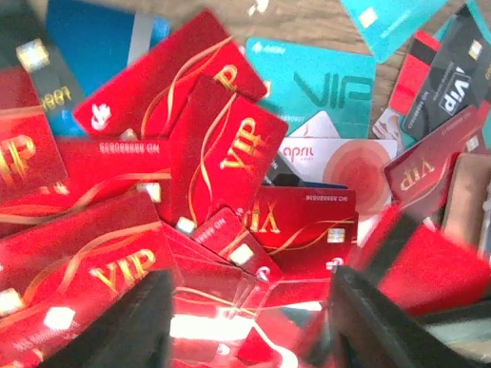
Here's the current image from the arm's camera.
Does the red VIP card at column 0, row 152 have to shift right or left so it's in the horizontal middle of the photo?

right

Which way must the blue card at column 310, row 80 move to reach the red VIP card at column 0, row 152, left or right?

left

If the robot picked up the blue card at column 310, row 80 and carried it over to the red VIP card at column 0, row 152, would it move up or down in the image?

down

